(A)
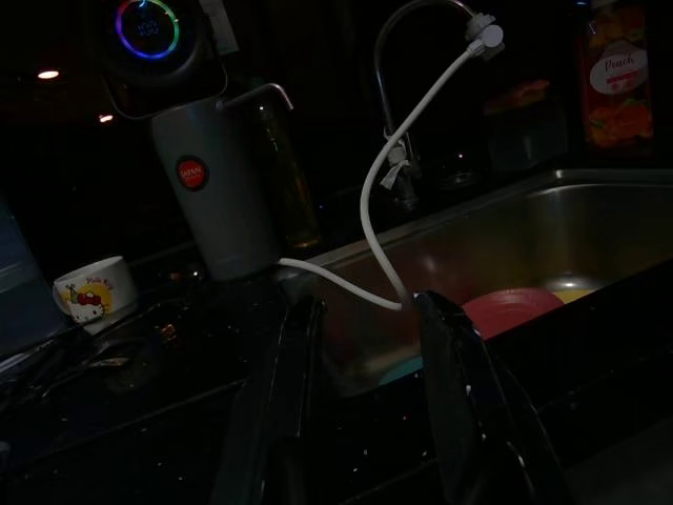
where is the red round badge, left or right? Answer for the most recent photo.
Left
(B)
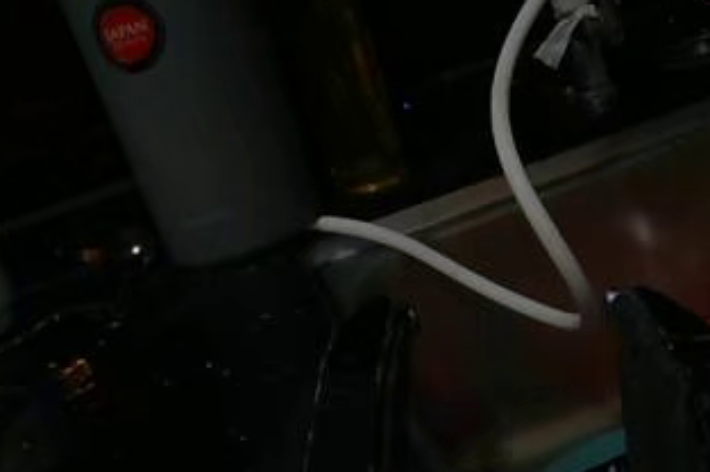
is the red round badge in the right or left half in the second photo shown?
Left
